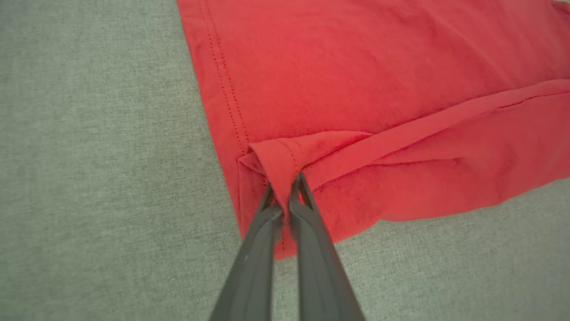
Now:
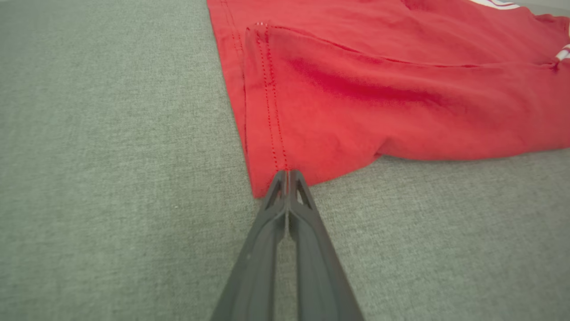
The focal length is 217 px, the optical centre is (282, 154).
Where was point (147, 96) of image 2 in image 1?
[110, 136]
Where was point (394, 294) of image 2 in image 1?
out of view
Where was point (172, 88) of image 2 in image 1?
[140, 123]
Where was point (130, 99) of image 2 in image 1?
[90, 140]
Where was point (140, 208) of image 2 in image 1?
[133, 278]
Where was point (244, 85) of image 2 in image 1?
[229, 123]
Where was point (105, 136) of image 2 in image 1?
[72, 195]
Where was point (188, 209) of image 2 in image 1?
[182, 276]
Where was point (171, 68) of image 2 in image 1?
[134, 89]
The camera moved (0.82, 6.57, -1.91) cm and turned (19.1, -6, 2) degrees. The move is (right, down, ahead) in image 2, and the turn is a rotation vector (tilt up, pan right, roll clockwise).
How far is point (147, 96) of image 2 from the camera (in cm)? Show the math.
In image 1: (110, 136)
Lens distortion: small
Without the rotation = (110, 136) rotated by (-19.1, 6, -2) degrees = (140, 214)
Shift in y = 214 - 96 = 118 px
Pixels from centre = 214 - 154 = 60 px
Depth = (focal length × move down - pixels from centre × move ahead) / shift = (217 × 6.57 - 60 × (-1.91)) / 118 = (1425.69 - (-114.6)) / 118 = 1540.29 / 118 = 13.1 cm
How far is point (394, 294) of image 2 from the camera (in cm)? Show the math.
In image 1: out of view, so can't triangulate
Depth by eye ≈ 9.2 cm
